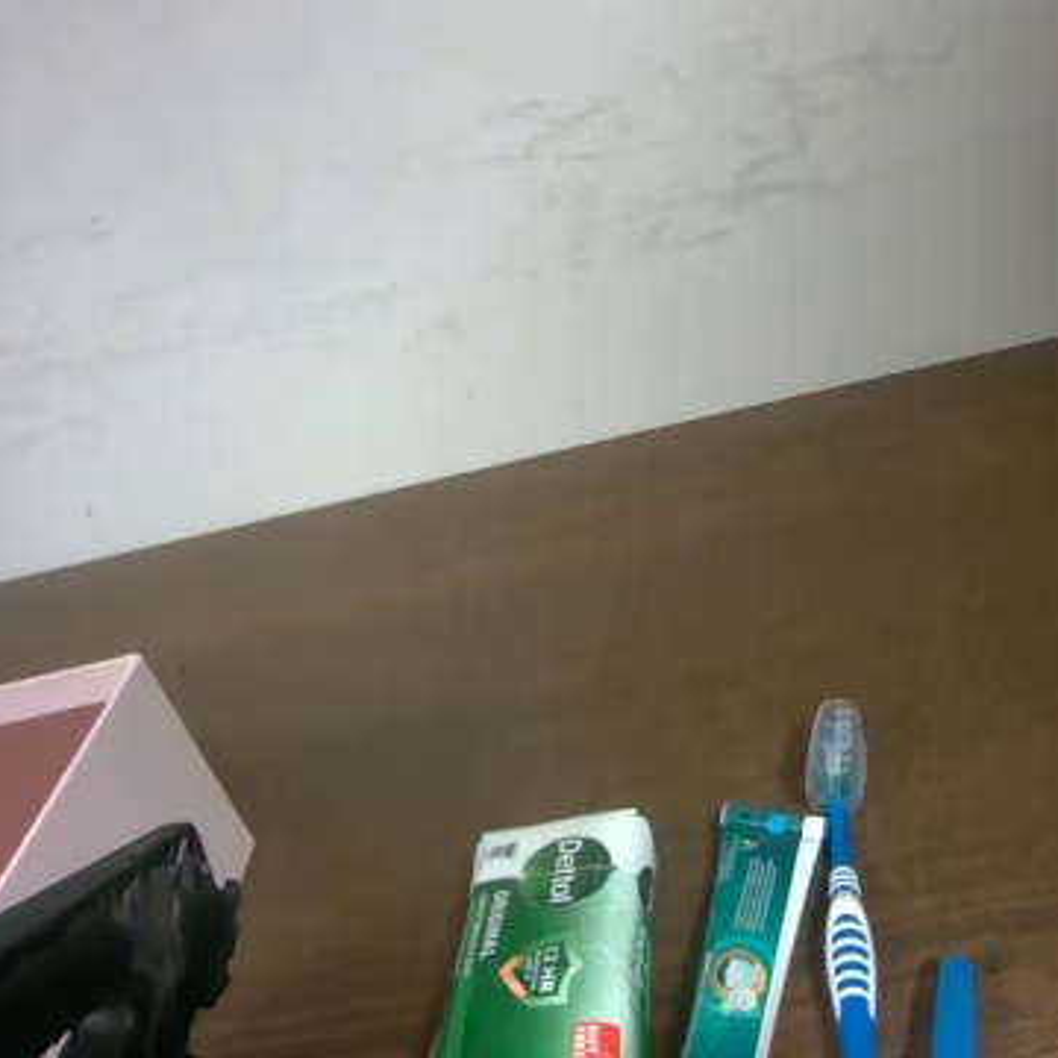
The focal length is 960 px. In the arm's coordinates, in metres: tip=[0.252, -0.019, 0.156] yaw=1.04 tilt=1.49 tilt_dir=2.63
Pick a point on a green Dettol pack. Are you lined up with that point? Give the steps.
Green Dettol pack: at (551, 988)
Spot straight below the gripper: below the picture
Gap right in the picture ≈ -0.060 m
Gap up in the picture ≈ 0.089 m
Picture right, in the arm's axes = (cos(yaw), sin(yaw)) = (cos(1.04), sin(1.04)) = (0.506, 0.862)
Picture up, in the arm's axes = (-sin(yaw), cos(yaw)) = (-0.862, 0.506)
Move = gap right × picture right + gap up × picture up = -0.060 × (0.506, 0.862) + 0.089 × (-0.862, 0.506) = (-0.107, -0.007) m
Target = tip + move = (0.252, -0.019) + (-0.107, -0.007) = (0.145, -0.026) m
Distance to move = √((-0.107)² + (-0.007)²) = 0.107 m
Lined up (within 0.02 m)? 0.107 ≥ 0.02, so no
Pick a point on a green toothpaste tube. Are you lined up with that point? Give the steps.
Green toothpaste tube: at (768, 839)
Spot straight below the gripper: below the picture
Gap right in the picture ≈ -0.001 m
Gap up in the picture ≈ 0.148 m
Picture right, in the arm's axes = (cos(yaw), sin(yaw)) = (cos(1.04), sin(1.04)) = (0.506, 0.862)
Picture up, in the arm's axes = (-sin(yaw), cos(yaw)) = (-0.862, 0.506)
Move = gap right × picture right + gap up × picture up = -0.001 × (0.506, 0.862) + 0.148 × (-0.862, 0.506) = (-0.128, 0.074) m
Target = tip + move = (0.252, -0.019) + (-0.128, 0.074) = (0.124, 0.055) m
Distance to move = √((-0.128)² + 0.074²) = 0.148 m
Lined up (within 0.02 m)? 0.148 ≥ 0.02, so no
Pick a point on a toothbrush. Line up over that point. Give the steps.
Toothbrush: at (839, 747)
Spot straight below the gripper: below the picture
Gap right in the picture ≈ 0.025 m
Gap up in the picture ≈ 0.170 m
Picture right, in the arm's axes = (cos(yaw), sin(yaw)) = (cos(1.04), sin(1.04)) = (0.506, 0.862)
Picture up, in the arm's axes = (-sin(yaw), cos(yaw)) = (-0.862, 0.506)
Move = gap right × picture right + gap up × picture up = 0.025 × (0.506, 0.862) + 0.170 × (-0.862, 0.506) = (-0.134, 0.108) m
Target = tip + move = (0.252, -0.019) + (-0.134, 0.108) = (0.118, 0.089) m
Distance to move = √((-0.134)² + 0.108²) = 0.172 m
Already lined up (within 0.02 m)? 0.172 ≥ 0.02, so no
